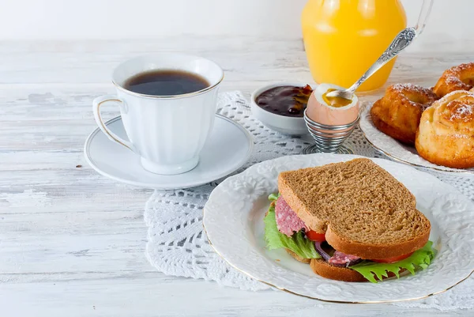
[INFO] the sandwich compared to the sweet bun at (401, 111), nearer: The sandwich
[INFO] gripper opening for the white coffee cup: 10 cm
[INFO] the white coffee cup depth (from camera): 72 cm
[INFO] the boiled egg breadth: 5 cm
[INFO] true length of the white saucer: 14 cm
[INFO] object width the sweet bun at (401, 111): 6 cm
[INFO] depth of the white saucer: 75 cm
